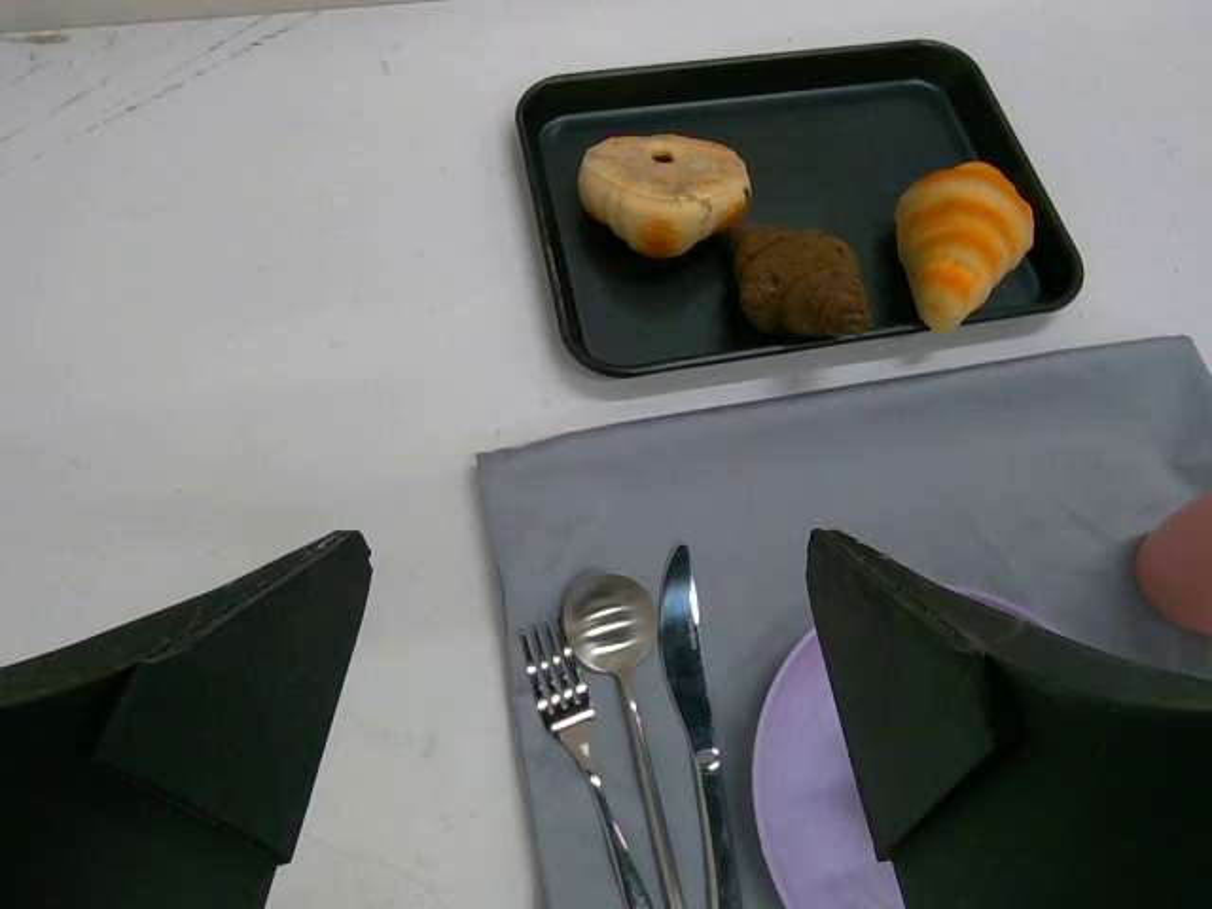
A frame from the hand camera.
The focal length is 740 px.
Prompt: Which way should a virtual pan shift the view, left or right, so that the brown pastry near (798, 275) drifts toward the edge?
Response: left

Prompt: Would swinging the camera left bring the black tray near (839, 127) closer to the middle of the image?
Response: no

